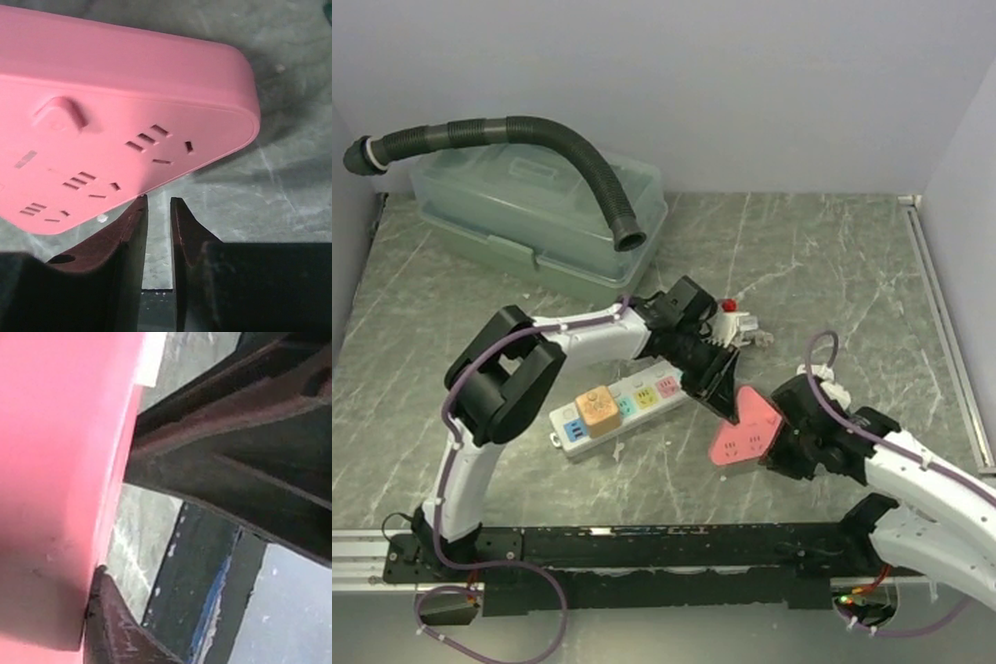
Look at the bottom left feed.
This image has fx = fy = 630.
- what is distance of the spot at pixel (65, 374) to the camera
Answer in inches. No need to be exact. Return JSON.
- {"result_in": 4}
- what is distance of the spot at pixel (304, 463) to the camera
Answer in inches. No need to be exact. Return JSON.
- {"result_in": 7}
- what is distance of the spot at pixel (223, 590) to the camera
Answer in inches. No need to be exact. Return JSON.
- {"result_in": 14}
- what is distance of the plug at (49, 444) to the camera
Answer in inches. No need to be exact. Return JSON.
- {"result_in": 4}
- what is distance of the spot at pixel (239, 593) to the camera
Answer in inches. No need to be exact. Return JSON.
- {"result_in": 15}
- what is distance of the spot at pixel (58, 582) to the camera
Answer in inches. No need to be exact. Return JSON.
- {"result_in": 4}
